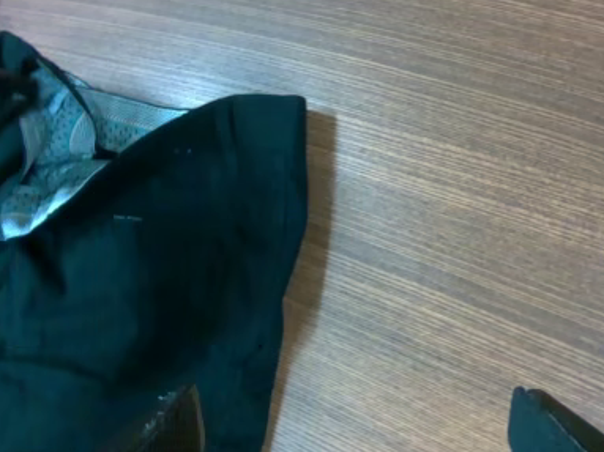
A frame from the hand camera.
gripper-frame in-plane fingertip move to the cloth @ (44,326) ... 24cm to the left, 16cm down
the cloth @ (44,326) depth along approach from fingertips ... 24cm
